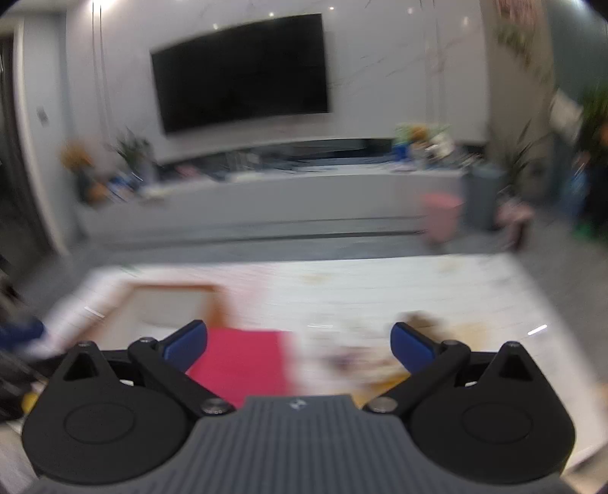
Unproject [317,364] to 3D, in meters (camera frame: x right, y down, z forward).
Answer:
(0.028, 0.178, 0.441)

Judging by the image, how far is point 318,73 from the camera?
4.849ft

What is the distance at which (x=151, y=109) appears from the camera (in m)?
1.72

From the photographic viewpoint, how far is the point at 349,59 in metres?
1.49

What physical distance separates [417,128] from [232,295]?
165.7 cm

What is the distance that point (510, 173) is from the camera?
1.55m

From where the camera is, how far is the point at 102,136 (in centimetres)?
183.9

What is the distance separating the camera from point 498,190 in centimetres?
137.1

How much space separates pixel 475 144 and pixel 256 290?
1.93 meters

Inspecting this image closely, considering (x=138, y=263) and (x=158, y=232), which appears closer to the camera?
(x=138, y=263)

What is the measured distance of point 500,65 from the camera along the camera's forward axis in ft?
4.28

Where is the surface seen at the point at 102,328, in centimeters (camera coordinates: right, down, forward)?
(-34.6, 12.8, 39.9)

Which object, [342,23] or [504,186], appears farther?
[504,186]

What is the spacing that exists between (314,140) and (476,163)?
1102mm

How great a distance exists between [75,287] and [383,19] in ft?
8.70

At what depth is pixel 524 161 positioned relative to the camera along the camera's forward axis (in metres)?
1.52

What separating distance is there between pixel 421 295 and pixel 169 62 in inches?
79.28

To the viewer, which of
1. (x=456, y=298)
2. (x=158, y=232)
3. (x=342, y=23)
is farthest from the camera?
(x=158, y=232)

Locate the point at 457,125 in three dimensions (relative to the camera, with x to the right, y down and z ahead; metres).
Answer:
(1.095, -0.905, 1.621)

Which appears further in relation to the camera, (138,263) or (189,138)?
(189,138)

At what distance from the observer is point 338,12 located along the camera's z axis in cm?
131.3

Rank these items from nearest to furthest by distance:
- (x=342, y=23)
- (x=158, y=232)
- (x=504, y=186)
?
(x=342, y=23), (x=504, y=186), (x=158, y=232)

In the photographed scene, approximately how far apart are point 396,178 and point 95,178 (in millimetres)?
2514
